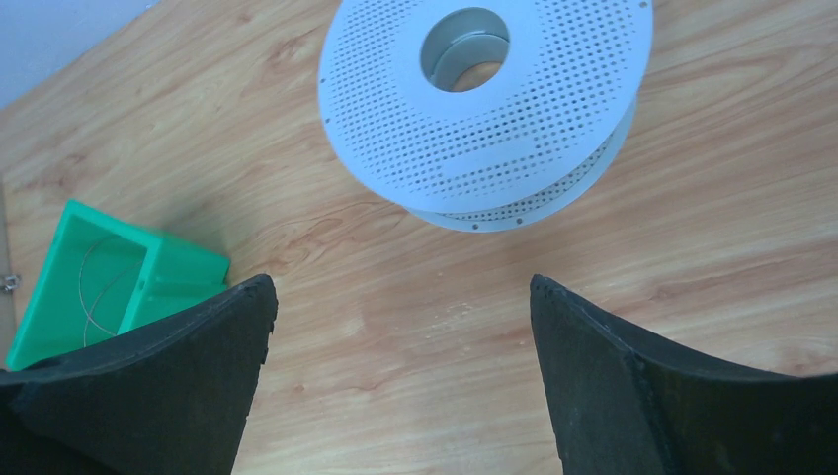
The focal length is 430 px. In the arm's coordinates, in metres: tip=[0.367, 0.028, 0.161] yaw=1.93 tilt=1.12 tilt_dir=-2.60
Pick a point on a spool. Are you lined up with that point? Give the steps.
Spool: at (484, 155)
Going straight down, the gripper lands at: (486, 304)
Gap right in the picture ≈ 0.017 m
Gap up in the picture ≈ 0.077 m
Picture right, in the arm's axes = (cos(yaw), sin(yaw)) = (cos(1.93), sin(1.93)) = (-0.352, 0.936)
Picture up, in the arm's axes = (-sin(yaw), cos(yaw)) = (-0.936, -0.352)
Move = gap right × picture right + gap up × picture up = 0.017 × (-0.352, 0.936) + 0.077 × (-0.936, -0.352) = (-0.078, -0.011) m
New position = tip + move = (0.367, 0.028) + (-0.078, -0.011) = (0.289, 0.017) m
Length of the move = √((-0.078)² + (-0.011)²) = 0.079 m
Lined up (within 0.02 m)? 0.079 ≥ 0.02, so no
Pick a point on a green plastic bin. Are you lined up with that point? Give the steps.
Green plastic bin: at (152, 274)
Going straight down, the gripper lands at: (486, 304)
Gap right in the picture ≈ -0.216 m
Gap up in the picture ≈ 0.022 m
Picture right, in the arm's axes = (cos(yaw), sin(yaw)) = (cos(1.93), sin(1.93)) = (-0.352, 0.936)
Picture up, in the arm's axes = (-sin(yaw), cos(yaw)) = (-0.936, -0.352)
Move = gap right × picture right + gap up × picture up = -0.216 × (-0.352, 0.936) + 0.022 × (-0.936, -0.352) = (0.055, -0.210) m
New position = tip + move = (0.367, 0.028) + (0.055, -0.210) = (0.422, -0.182) m
Length of the move = √(0.055² + (-0.210)²) = 0.217 m
Lined up (within 0.02 m)? 0.217 ≥ 0.02, so no
